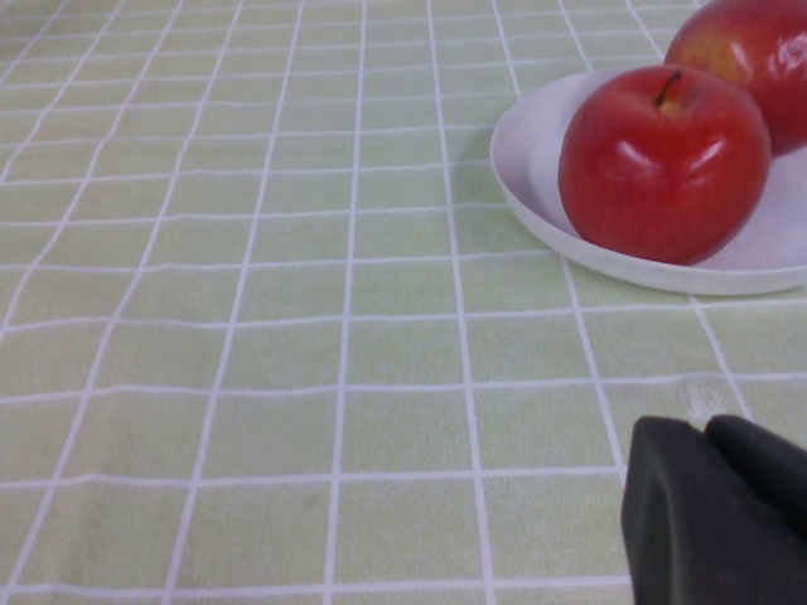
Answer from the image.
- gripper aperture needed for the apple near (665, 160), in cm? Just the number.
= 7.8
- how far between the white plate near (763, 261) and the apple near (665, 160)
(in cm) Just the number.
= 8.1
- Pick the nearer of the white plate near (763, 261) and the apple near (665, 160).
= apple
